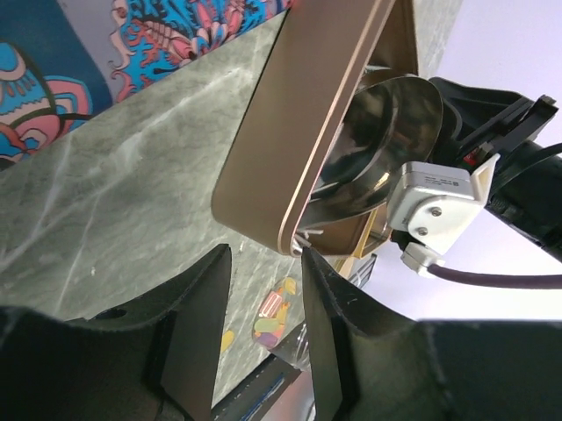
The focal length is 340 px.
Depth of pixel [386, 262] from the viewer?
88.4 centimeters

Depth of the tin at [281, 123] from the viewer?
20.0 centimeters

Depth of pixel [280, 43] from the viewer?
20.9 centimeters

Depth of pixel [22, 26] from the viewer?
10.2 centimeters

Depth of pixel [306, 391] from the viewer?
72.7 centimeters

